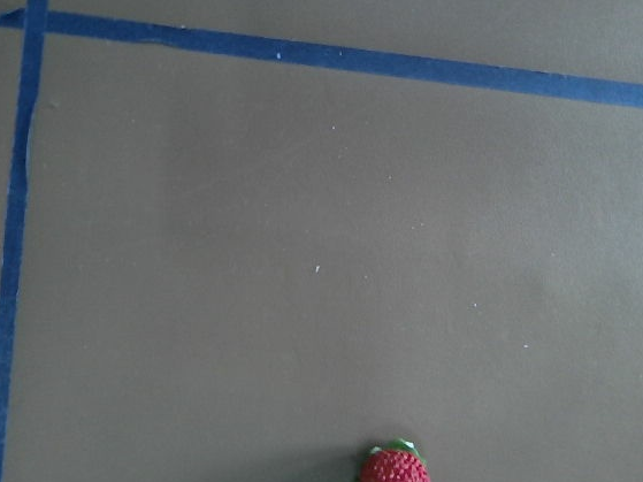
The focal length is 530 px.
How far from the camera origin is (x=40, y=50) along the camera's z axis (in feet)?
0.760

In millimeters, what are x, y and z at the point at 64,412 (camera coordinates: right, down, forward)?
(-119, 80, 248)

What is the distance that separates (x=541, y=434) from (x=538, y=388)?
0.021 meters

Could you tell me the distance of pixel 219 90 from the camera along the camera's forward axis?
0.764 feet

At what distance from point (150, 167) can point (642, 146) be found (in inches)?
8.52

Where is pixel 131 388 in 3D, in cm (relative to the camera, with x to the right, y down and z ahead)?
(-8.8, 6.8, 24.6)

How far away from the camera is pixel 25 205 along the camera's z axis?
239mm

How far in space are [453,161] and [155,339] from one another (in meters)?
0.157

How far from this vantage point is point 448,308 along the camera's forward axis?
239 millimetres

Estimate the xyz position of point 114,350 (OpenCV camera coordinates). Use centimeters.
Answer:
(-9.5, 5.0, 24.5)

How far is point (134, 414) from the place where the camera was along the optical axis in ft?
0.811

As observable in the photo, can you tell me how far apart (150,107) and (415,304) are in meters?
0.148

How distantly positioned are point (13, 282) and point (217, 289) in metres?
0.094

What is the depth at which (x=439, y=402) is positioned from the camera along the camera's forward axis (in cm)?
24.3

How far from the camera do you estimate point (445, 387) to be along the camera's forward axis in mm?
243

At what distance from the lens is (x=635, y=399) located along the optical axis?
240mm

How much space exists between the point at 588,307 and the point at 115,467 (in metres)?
0.228

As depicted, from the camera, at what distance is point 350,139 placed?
0.234 metres
